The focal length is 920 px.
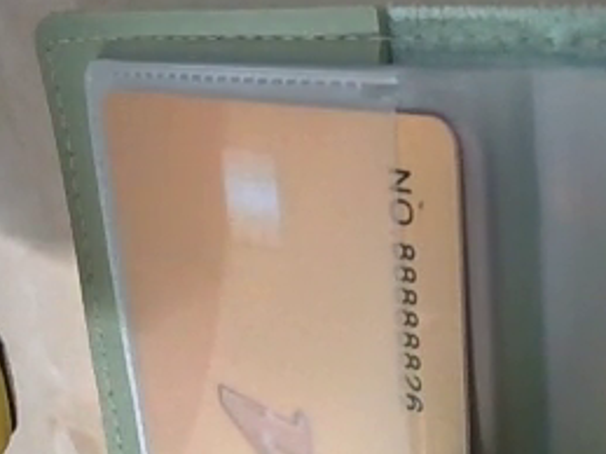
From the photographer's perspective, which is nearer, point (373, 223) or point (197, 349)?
point (373, 223)

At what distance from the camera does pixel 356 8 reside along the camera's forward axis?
0.095 metres

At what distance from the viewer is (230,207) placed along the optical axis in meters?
0.105

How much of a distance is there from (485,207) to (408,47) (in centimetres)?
1.9

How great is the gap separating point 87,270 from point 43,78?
0.100ft

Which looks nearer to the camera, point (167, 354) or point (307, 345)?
point (307, 345)

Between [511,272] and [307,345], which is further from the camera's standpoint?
[307,345]

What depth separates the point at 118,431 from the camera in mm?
141

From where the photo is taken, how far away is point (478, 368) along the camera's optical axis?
8.4 cm

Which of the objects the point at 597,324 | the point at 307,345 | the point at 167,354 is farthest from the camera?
the point at 167,354

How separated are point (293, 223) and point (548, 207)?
0.102ft

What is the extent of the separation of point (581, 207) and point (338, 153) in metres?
0.027

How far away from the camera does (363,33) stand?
9.3 cm

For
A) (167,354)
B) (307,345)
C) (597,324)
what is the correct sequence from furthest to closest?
(167,354) > (307,345) > (597,324)

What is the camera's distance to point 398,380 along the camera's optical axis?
0.295 feet

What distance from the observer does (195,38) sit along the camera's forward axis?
0.368 ft

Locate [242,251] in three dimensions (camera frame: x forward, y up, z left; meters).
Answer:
(0.105, -0.003, 0.006)

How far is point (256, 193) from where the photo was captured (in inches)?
3.97

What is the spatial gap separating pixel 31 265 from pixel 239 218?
0.074m

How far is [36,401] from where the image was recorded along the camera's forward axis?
179 millimetres

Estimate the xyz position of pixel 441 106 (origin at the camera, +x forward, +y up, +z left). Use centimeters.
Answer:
(8.1, 1.1, -1.2)

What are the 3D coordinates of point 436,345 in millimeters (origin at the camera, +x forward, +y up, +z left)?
(85, -11, -12)

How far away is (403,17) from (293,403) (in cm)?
4.4
